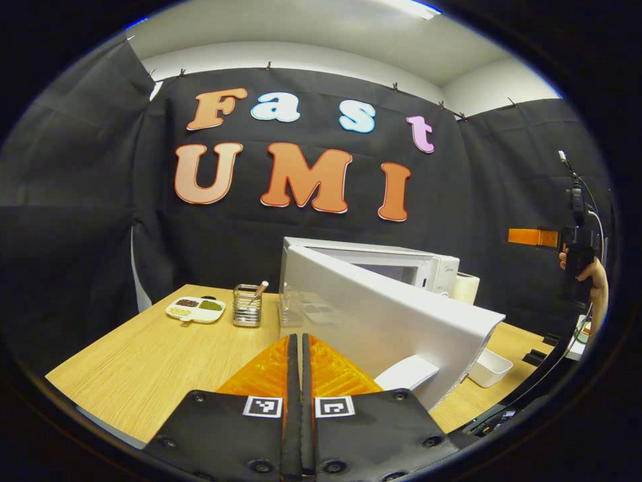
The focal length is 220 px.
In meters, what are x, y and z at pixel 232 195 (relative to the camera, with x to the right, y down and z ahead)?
(-0.369, -0.223, 0.828)

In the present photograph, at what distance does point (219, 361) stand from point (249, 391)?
0.351 meters

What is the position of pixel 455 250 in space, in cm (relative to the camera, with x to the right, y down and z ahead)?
(71.1, 5.3, 96.4)

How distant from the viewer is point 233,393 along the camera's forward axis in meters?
0.069

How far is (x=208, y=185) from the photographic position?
80.5 centimetres

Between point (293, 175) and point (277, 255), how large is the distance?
39.4 centimetres

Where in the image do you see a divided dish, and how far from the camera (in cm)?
(196, 309), 51.4 cm

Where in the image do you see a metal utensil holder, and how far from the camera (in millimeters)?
(247, 304), 530 millimeters

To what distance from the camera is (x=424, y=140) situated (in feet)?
3.146

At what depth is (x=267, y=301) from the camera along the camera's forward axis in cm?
74.1

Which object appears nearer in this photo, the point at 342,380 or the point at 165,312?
the point at 342,380

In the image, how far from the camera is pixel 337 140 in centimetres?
87.9

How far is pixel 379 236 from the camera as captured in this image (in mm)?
941

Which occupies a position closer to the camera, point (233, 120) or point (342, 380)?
point (342, 380)

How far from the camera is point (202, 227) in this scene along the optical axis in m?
0.821

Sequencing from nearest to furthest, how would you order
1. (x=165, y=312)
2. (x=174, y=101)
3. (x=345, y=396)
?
(x=345, y=396) → (x=165, y=312) → (x=174, y=101)

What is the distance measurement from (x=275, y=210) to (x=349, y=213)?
317 mm

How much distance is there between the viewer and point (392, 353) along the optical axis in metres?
0.133

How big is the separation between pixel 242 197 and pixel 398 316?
0.842 meters
